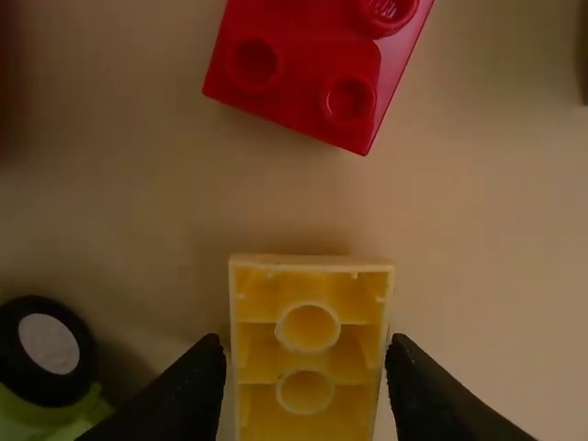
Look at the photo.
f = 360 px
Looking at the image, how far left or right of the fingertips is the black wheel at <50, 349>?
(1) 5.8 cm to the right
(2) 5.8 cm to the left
2
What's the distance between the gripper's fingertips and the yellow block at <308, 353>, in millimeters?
13 mm
